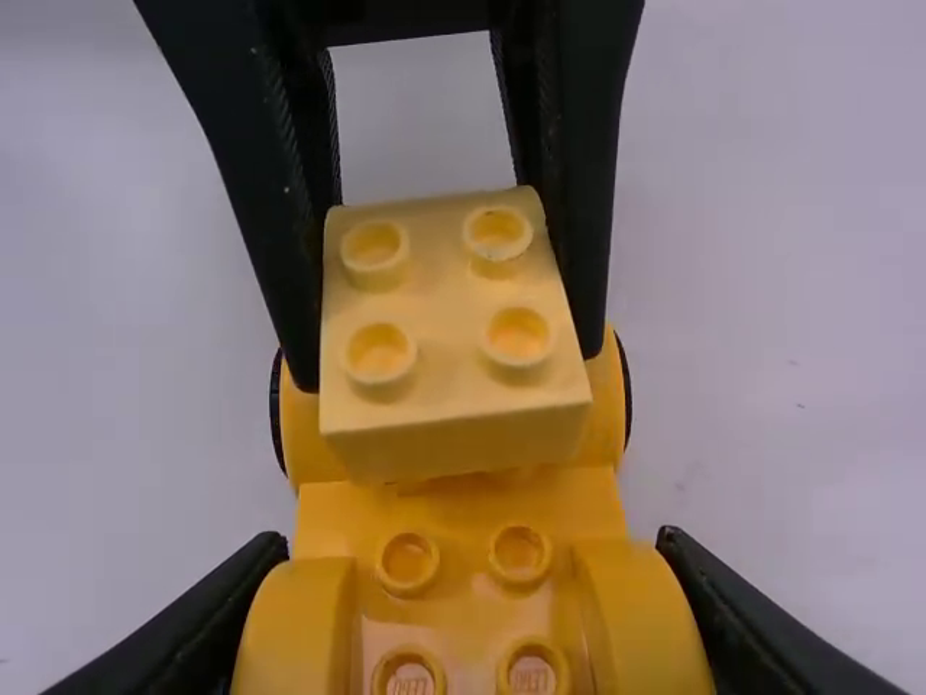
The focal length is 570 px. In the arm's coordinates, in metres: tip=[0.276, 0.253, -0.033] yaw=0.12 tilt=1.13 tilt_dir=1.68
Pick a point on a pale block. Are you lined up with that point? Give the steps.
Pale block: pixel (450, 326)
Where the gripper would land if lowered vertically: (468, 562)
Error right in the image ≈ -0.003 m
Error up in the image ≈ 0.016 m
Image right, in the arm's axes = (cos(yaw), sin(yaw)) = (cos(0.12), sin(0.12)) = (0.993, 0.120)
Image up, in the arm's axes = (-sin(yaw), cos(yaw)) = (-0.120, 0.993)
Move = error right × image right + error up × image up = -0.003 × (0.993, 0.120) + 0.016 × (-0.120, 0.993) = (-0.005, 0.016) m
New position = tip + move = (0.276, 0.253) + (-0.005, 0.016) = (0.271, 0.269) m
Distance to move = √((-0.005)² + 0.016²) = 0.017 m
Lined up (within 0.02 m)? 0.017 < 0.02, so yes
